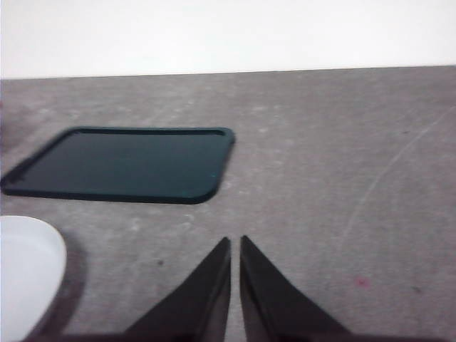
Along the hand's own axes, what displacement gets it to the plate located at (33, 251)? Tell me briefly.
Answer:
Estimate: 0.178m left, 0.099m down and 0.137m forward.
